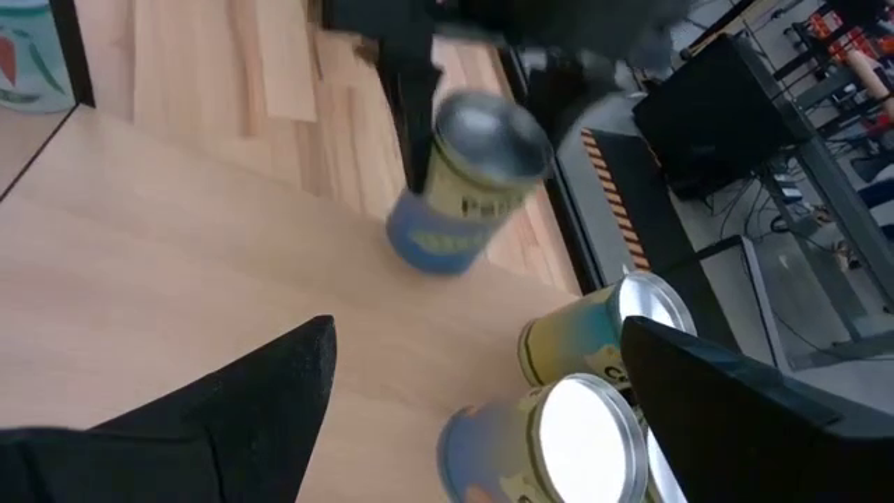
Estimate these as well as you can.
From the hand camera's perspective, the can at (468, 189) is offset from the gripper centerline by 0.2 cm up.
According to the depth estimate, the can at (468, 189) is 24.8 cm from the camera.
